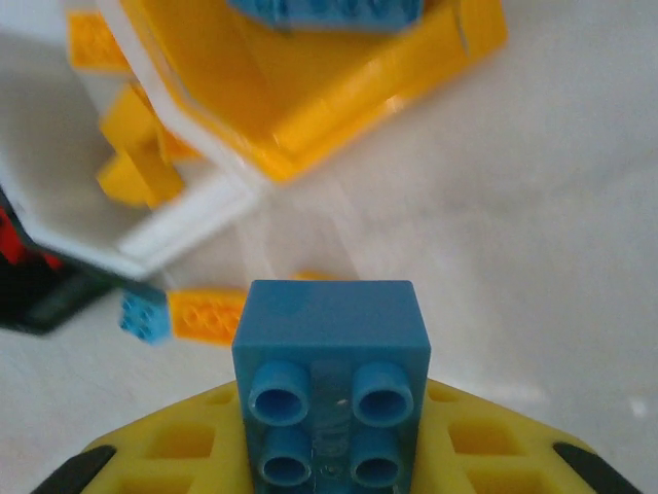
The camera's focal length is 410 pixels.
1. Less than 6.8 inches from the camera: is that where the black bin at (x=40, y=293) is? True or false?
false
2. Compare the depth of the point at (x=327, y=112) and the blue brick at (x=331, y=375); which is closer to the camera?
the blue brick at (x=331, y=375)
3. Who's closer to the camera, the point at (x=126, y=66) or the yellow-orange bin at (x=340, y=102)?
the yellow-orange bin at (x=340, y=102)
4. Which has more distance from the camera: the point at (x=462, y=65) or the point at (x=580, y=231)?
the point at (x=580, y=231)
5. Could you work out the distance between the blue brick at (x=331, y=375) and the black bin at (x=40, y=293)? Answer in inches.
11.5 inches
6. Please tell me the depth of the point at (x=440, y=242) as seen from the camera. Answer in inches.
8.4 inches
7. Find the distance between the point at (x=241, y=153) and the camera. Answer in inches.
7.3 inches
